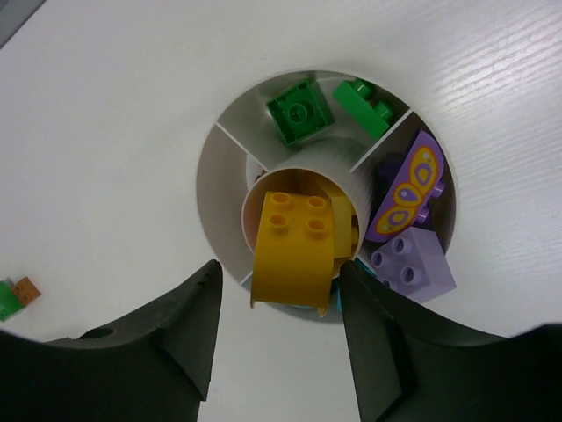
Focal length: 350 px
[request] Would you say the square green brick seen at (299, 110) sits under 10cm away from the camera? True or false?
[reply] false
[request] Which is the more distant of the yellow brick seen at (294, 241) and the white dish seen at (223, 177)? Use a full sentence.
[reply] Ranking the yellow brick seen at (294, 241) and the white dish seen at (223, 177) by depth, the farther comes out as the white dish.
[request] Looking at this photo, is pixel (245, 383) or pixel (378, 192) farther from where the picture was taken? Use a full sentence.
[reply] Comparing pixel (245, 383) with pixel (378, 192), the object at greater depth is pixel (245, 383).
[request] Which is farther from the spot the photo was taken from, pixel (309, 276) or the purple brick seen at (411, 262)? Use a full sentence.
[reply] Between pixel (309, 276) and the purple brick seen at (411, 262), the object deeper in the scene is the purple brick seen at (411, 262).
